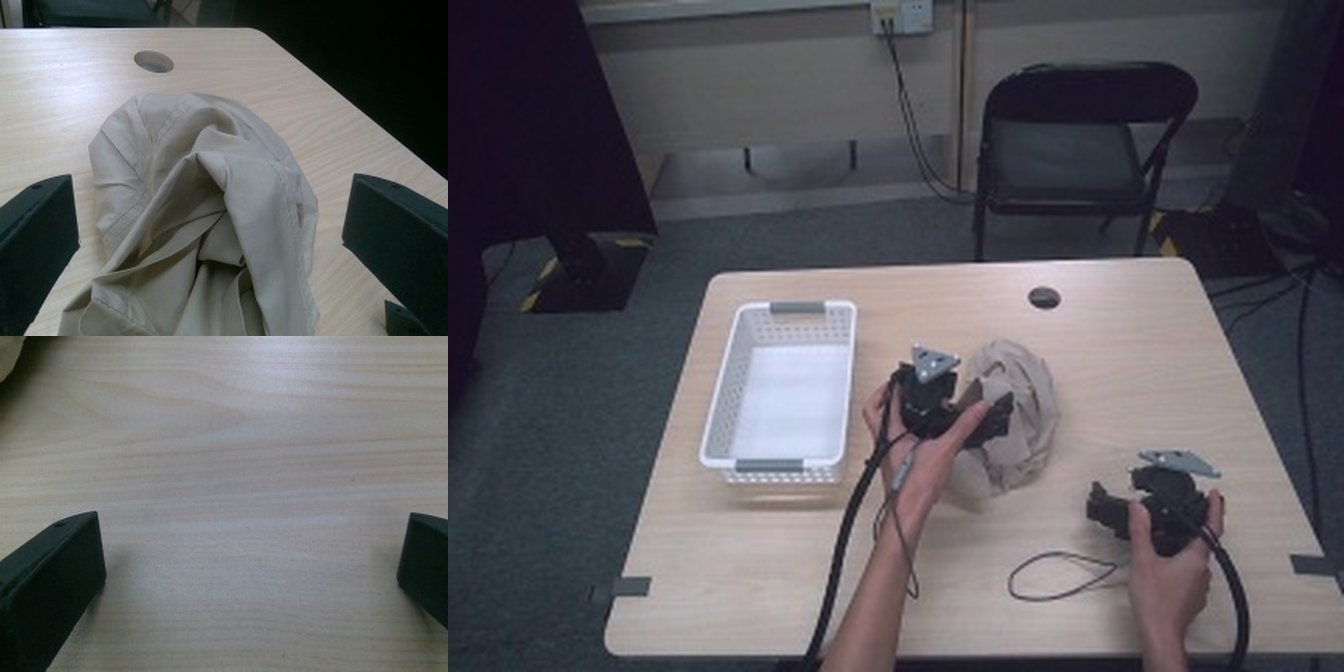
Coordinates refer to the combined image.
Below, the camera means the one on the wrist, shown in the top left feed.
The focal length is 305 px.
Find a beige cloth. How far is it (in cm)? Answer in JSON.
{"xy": [199, 204], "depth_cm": 12.3}
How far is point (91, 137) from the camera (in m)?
0.26
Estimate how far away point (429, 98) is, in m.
0.74
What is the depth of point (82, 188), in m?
0.23
